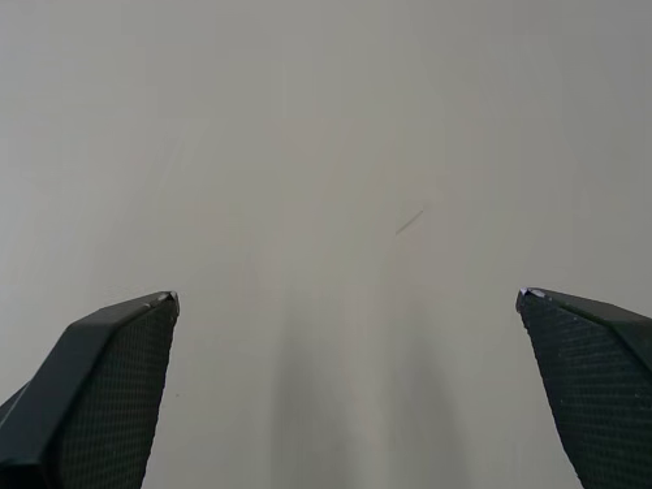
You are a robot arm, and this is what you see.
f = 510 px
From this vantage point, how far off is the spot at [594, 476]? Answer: Looks like 0.076 metres.
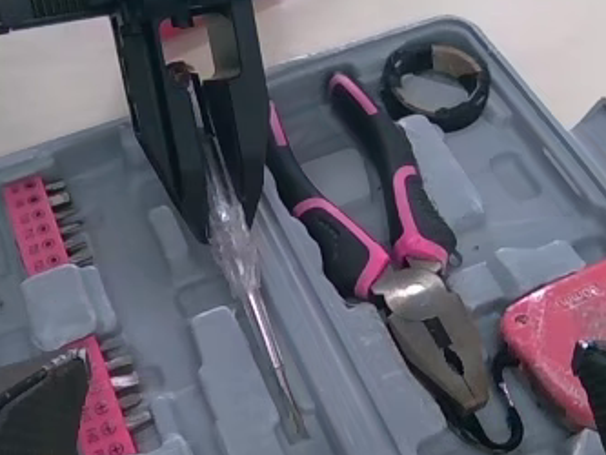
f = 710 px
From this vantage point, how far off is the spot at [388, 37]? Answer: Looks like 0.320 metres.
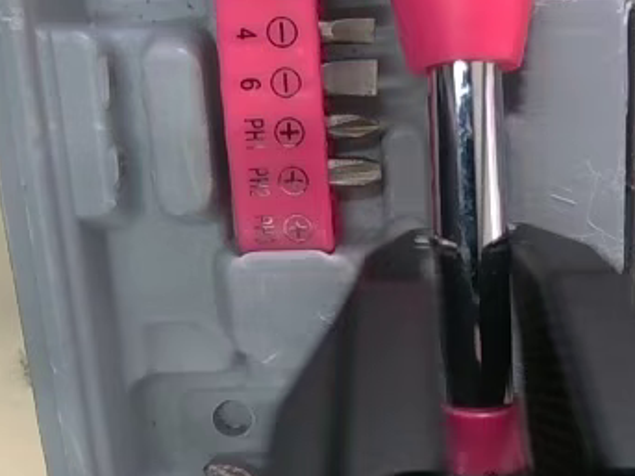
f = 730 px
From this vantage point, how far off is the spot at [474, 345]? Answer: Looks like 0.097 metres.
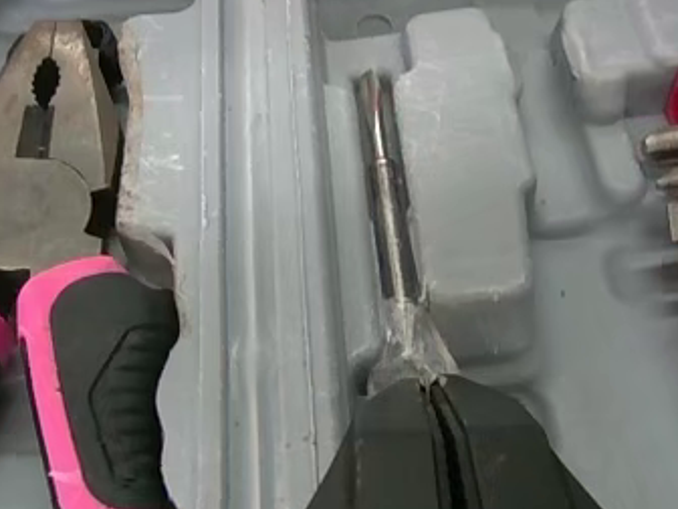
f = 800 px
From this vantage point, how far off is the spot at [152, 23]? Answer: Looks like 0.150 metres.
